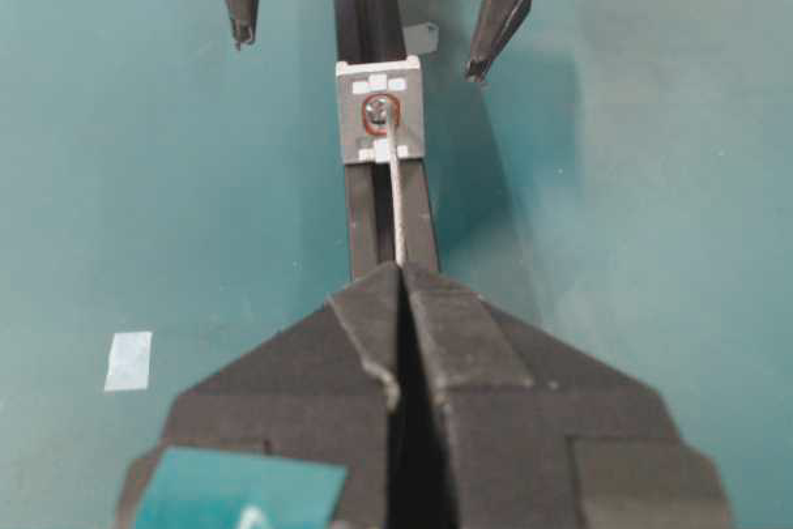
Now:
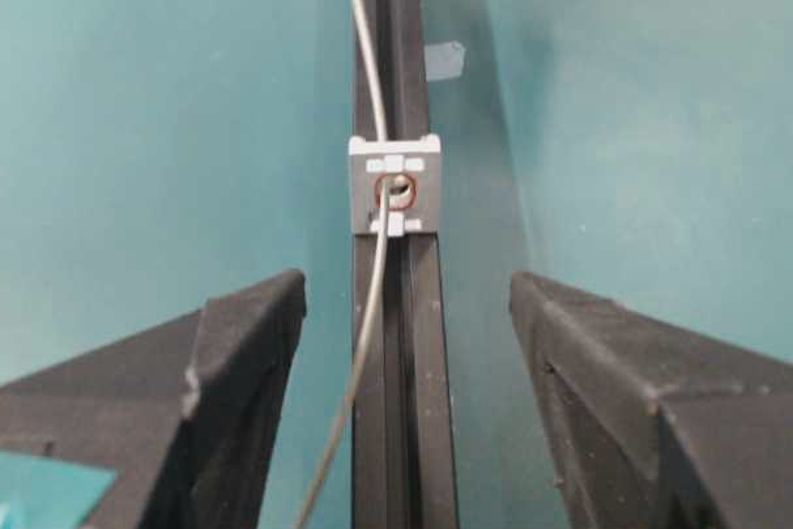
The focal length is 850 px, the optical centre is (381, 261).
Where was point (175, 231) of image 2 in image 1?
[172, 197]
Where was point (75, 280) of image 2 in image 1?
[78, 244]
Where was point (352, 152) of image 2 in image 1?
[338, 73]
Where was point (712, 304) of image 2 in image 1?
[688, 229]
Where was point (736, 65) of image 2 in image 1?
[694, 27]
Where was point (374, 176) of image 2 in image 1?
[360, 99]
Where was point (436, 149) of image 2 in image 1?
[417, 66]
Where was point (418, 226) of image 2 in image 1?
[405, 152]
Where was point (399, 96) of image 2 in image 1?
[378, 50]
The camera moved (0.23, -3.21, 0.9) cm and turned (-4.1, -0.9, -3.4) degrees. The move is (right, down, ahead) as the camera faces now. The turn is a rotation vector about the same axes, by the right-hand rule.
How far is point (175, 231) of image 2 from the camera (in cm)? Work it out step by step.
In image 1: (172, 197)
Lens distortion: small
With the camera's turn undone = (172, 197) rotated by (4.1, 0.9, 3.4) degrees = (190, 124)
Disparity in y = 124 − 231 = -107 px
Pixels from centre = 124 − 261 = -137 px
Depth = (focal length × move down − pixels from centre × move ahead) ÷ disparity = (850 × (-3.21) − (-137) × 0.9) ÷ (-107) = (-2728.5 − (-123.3)) ÷ (-107) = -2605.2 ÷ (-107) = 24.3 cm
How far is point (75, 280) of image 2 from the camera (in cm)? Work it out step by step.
In image 1: (78, 244)
Lens distortion: small
With the camera's turn undone = (78, 244) rotated by (4.1, 0.9, 3.4) degrees = (95, 166)
Disparity in y = 166 − 280 = -114 px
Pixels from centre = 166 − 261 = -95 px
Depth = (focal length × move down − pixels from centre × move ahead) ÷ disparity = (850 × (-3.21) − (-95) × 0.9) ÷ (-114) = (-2728.5 − (-85.5)) ÷ (-114) = -2643 ÷ (-114) = 23.2 cm
